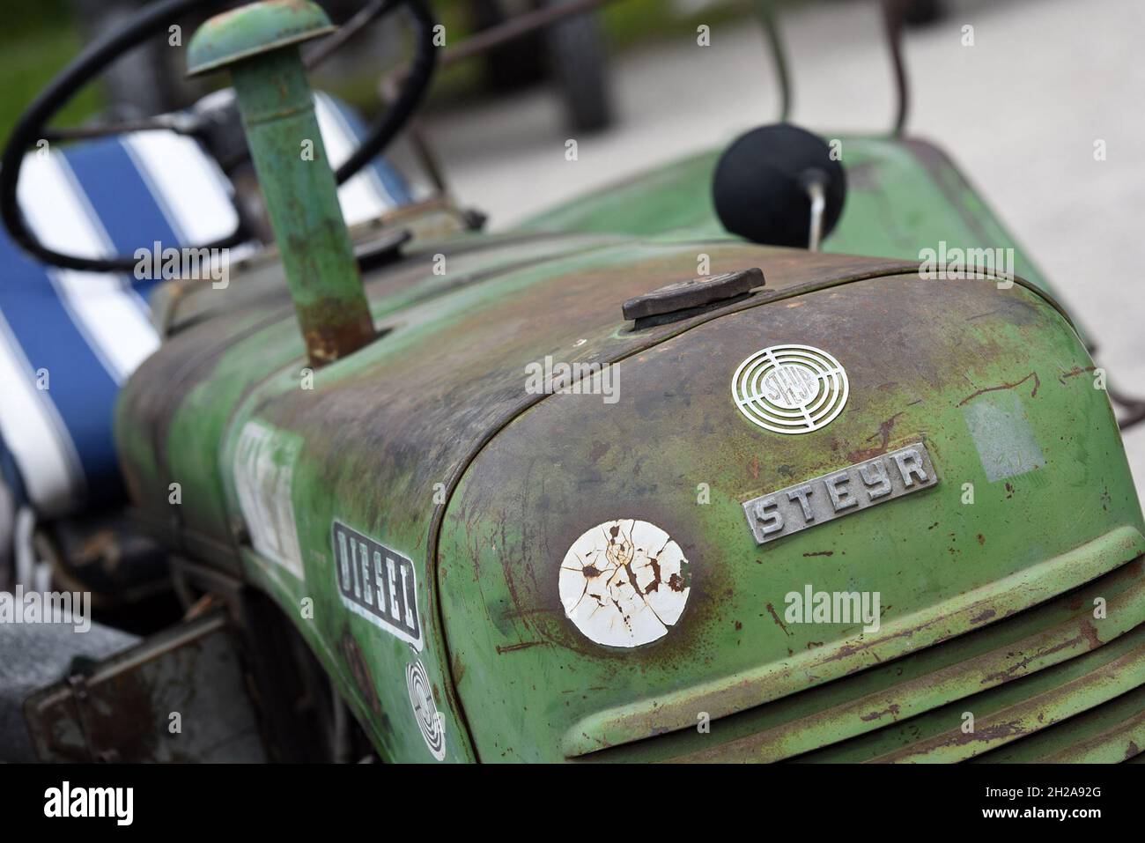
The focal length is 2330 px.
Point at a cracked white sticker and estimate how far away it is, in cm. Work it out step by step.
Position in the image: (624, 583)
Edges: (564, 605), (686, 559)
Span in the image = √((686 − 564)² + (605 − 559)²) = 130 px
Physical span ≈ 10.0 cm
Distance = focal length × physical span ÷ span in the image = 2330 × 10.0 ÷ 130 = 179.2 cm
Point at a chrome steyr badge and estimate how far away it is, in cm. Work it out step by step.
Position in the image: (839, 492)
Edges: (748, 525), (931, 462)
Span in the image = √((931 − 748)² + (525 − 462)²) = 194 px
Physical span ≈ 14.9 cm
Distance = focal length × physical span ÷ span in the image = 2330 × 14.9 ÷ 194 = 179.0 cm
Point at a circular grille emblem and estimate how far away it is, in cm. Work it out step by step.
Position in the image: (790, 388)
Edges: (732, 388), (848, 388)
Span in the image = 848 − 732 = 116 px
Physical span ≈ 9.2 cm
Distance = focal length × physical span ÷ span in the image = 2330 × 9.2 ÷ 116 = 184.8 cm
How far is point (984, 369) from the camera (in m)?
1.875
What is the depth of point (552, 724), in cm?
181.1
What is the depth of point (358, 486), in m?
2.059
